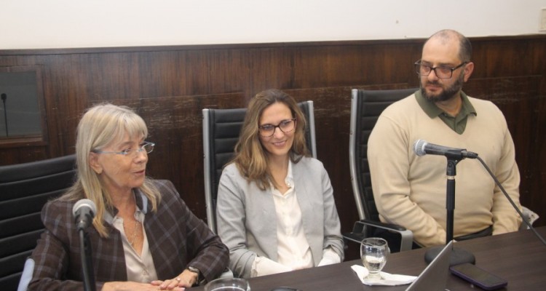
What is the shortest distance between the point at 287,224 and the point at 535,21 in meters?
2.48

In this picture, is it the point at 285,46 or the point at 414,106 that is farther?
the point at 285,46

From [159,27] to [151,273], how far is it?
4.59ft

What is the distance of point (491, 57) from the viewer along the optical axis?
3.46 metres

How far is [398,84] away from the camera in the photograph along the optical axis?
10.7 ft

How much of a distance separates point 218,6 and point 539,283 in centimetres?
202

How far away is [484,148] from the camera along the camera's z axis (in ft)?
7.80

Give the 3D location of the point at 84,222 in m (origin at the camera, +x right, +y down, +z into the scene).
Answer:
(-0.39, 0.16, 1.12)

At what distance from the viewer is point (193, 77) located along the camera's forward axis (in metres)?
2.81

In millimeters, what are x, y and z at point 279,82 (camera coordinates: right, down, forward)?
(38, -348, 2996)

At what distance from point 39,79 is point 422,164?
70.0 inches

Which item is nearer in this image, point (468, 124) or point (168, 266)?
point (168, 266)

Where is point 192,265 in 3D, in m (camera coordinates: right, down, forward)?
(-0.27, 0.40, 1.80)

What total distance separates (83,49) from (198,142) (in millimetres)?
736

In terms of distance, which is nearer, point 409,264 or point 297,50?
point 409,264

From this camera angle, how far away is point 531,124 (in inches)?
143

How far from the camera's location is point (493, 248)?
1761mm

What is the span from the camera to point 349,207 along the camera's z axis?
3324mm

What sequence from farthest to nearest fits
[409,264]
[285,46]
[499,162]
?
[285,46], [499,162], [409,264]

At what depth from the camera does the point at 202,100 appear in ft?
9.32

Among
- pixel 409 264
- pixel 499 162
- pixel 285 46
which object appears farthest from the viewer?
pixel 285 46

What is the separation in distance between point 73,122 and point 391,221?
157 cm

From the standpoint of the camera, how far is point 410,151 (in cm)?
232
